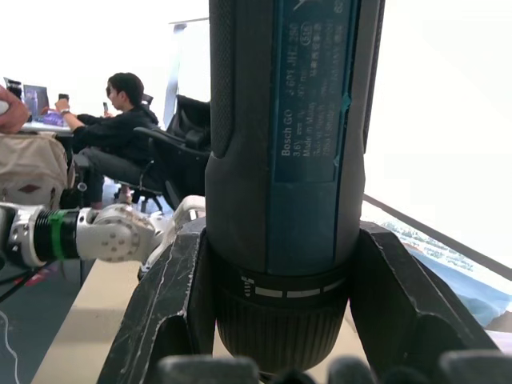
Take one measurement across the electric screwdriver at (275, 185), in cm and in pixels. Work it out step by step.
Physical span ≈ 3.5 cm
Edges: (205, 184), (363, 187)
Span in the image = √((363 - 205)² + (187 - 184)²) = 158 px
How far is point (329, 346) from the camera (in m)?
0.086
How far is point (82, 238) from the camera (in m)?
0.346
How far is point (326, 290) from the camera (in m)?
0.073
